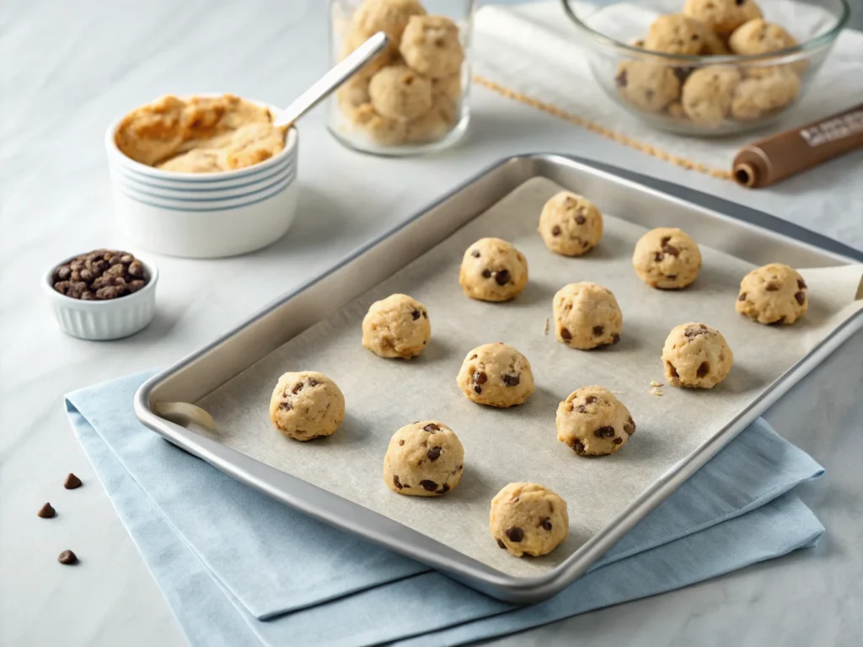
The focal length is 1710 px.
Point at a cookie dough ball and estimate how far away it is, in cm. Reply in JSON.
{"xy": [594, 422], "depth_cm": 81.0}
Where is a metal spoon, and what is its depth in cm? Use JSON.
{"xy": [332, 79], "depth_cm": 98.2}
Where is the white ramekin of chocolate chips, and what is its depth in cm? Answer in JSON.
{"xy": [102, 294], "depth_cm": 88.6}
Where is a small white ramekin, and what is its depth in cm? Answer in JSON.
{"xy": [204, 204], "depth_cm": 94.0}
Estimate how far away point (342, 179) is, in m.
1.05
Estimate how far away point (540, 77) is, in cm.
117.2
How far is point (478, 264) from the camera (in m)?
0.92
